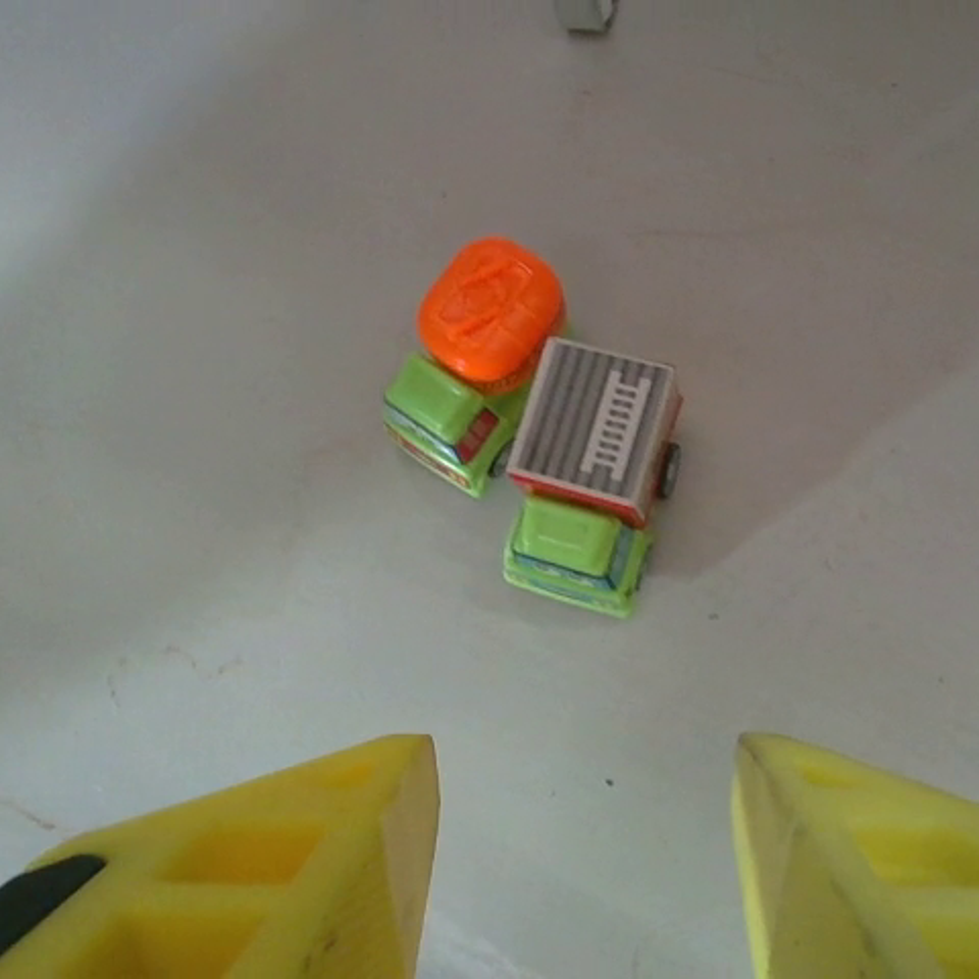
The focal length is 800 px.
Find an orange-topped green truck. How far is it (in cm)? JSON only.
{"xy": [453, 402], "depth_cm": 16.4}
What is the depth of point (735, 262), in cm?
19.1
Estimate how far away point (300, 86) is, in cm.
22.5
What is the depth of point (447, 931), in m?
0.17
